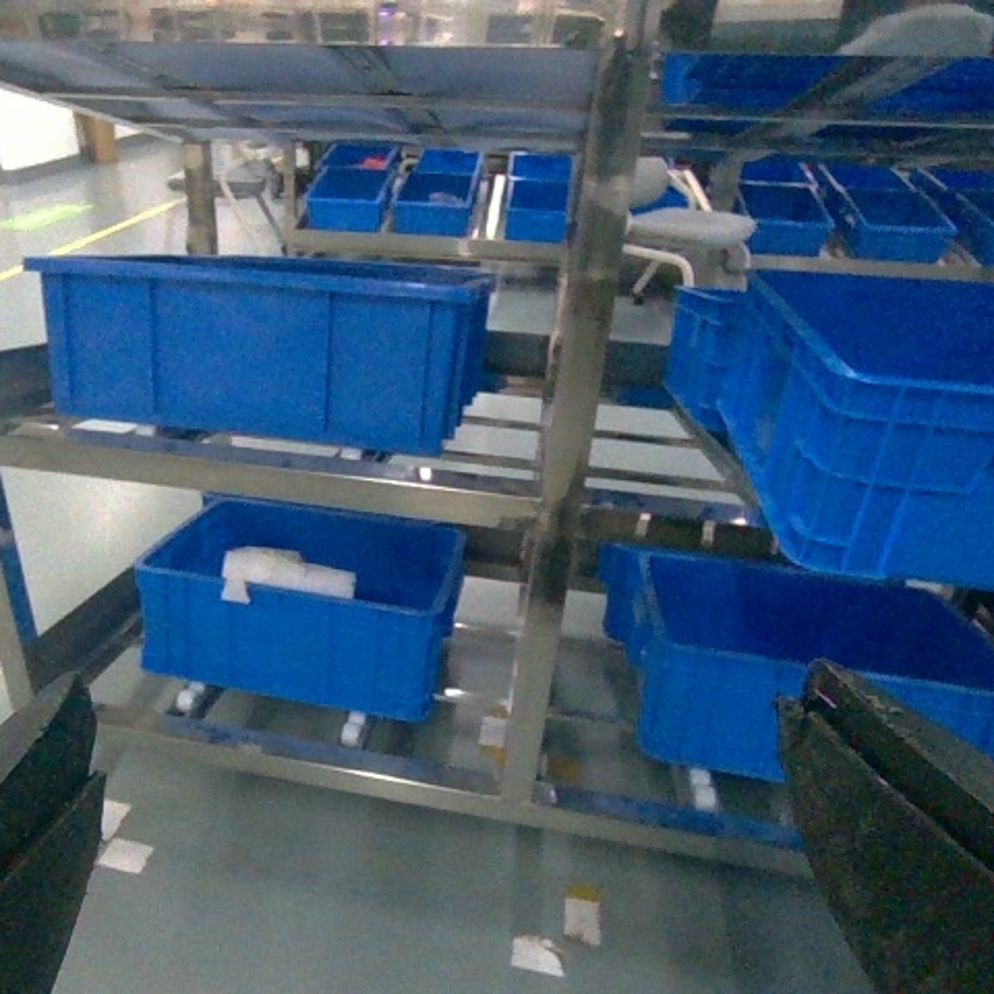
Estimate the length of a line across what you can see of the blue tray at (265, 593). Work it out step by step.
Actual span ≈ 43.1 cm
Opposite edges: (137, 569), (451, 628)
Apparent span = √((451 − 137)² + (628 − 569)²) = 319 px
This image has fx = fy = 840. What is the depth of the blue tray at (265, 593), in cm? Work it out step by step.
Depth = focal length × actual span ÷ apparent span = 840 × 43.1 ÷ 319 = 113.5 cm
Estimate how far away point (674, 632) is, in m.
1.29
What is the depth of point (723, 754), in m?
1.04
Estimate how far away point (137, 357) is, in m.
0.90
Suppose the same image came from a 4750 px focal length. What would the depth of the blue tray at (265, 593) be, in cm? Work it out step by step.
Depth = focal length × actual span ÷ apparent span = 4750 × 43.1 ÷ 319 = 641.8 cm
